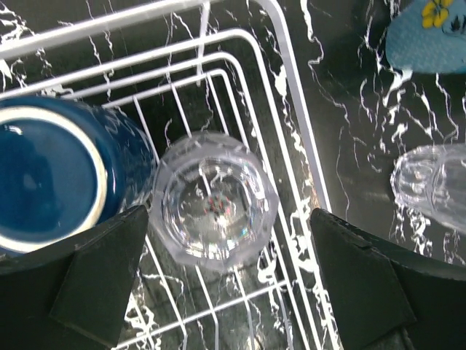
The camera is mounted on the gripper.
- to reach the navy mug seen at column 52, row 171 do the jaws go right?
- nope
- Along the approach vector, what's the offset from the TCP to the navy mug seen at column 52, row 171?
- 0.9 cm
